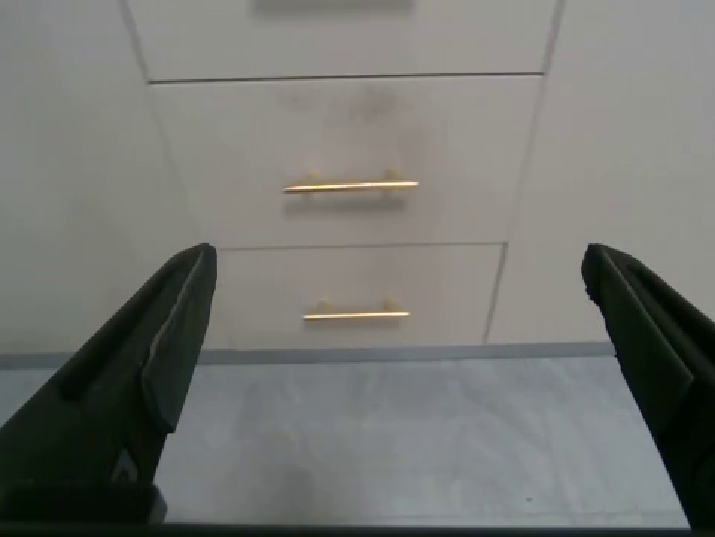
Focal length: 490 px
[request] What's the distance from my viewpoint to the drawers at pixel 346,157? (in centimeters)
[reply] about 56.3 cm
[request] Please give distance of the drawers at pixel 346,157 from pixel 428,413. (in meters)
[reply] about 0.430 m
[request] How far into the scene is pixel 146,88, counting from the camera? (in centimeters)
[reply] about 50.1 cm
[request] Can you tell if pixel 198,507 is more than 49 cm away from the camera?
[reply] yes
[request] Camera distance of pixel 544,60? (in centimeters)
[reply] about 48.8 cm
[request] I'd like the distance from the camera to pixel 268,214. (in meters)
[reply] about 0.619 m
